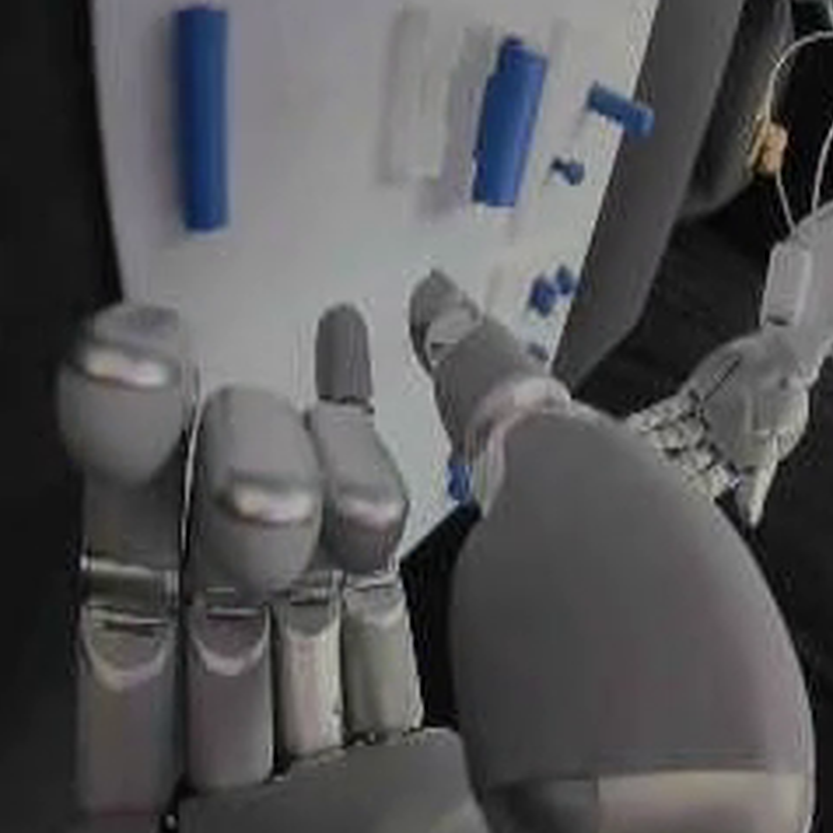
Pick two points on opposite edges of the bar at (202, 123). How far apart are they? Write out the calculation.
Physical size: about 5.0 cm
Endpoints: (200, 8), (204, 232)
Size in the image = sqrt((204 - 200)^2 + (232 - 8)^2) = 224 px
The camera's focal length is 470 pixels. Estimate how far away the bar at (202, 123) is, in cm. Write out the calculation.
Distance from the camera = focal length * physical size / size in the image = 470 * 5.0 / 224 = 10.5 cm
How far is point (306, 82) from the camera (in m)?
0.14
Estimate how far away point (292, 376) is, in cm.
19.6
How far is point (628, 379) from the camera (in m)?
1.36
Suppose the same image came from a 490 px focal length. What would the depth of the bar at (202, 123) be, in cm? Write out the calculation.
Distance from the camera = focal length * physical size / size in the image = 490 * 5.0 / 224 = 10.9 cm
